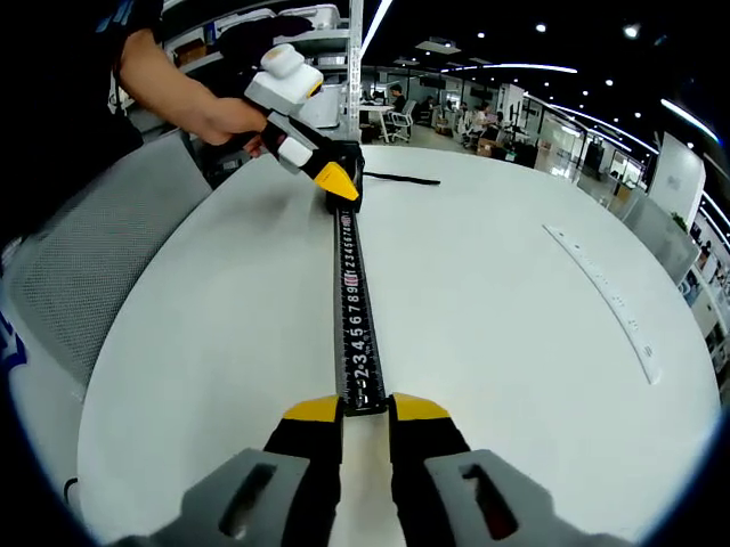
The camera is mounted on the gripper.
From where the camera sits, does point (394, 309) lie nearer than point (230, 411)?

No.

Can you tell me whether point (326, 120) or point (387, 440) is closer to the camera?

point (387, 440)

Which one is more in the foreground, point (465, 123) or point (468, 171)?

point (468, 171)

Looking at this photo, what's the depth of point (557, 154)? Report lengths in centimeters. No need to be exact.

346

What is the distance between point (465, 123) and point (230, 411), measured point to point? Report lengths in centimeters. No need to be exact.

585

